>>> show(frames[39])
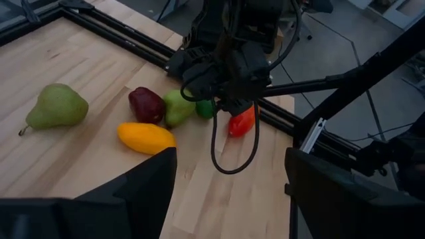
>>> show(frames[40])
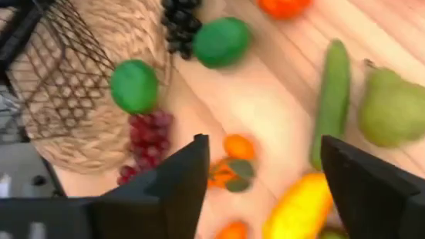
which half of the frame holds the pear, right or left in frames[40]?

right

